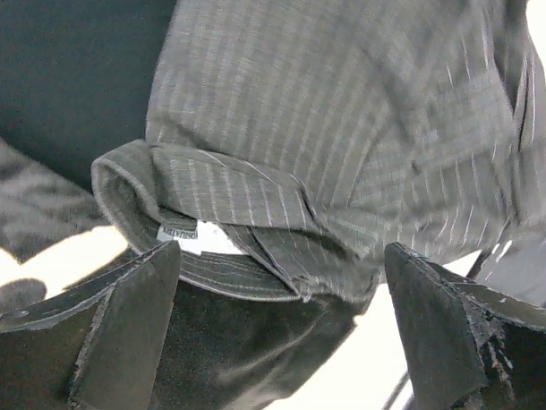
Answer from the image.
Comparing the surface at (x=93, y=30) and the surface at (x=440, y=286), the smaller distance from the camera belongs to the surface at (x=440, y=286).
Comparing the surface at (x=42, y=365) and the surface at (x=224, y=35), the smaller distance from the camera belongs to the surface at (x=42, y=365).
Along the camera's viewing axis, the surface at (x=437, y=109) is 24 cm out.
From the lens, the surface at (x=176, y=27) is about 26 cm away.
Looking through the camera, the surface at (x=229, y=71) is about 26 cm away.
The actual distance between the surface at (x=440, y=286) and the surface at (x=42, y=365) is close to 10 cm.
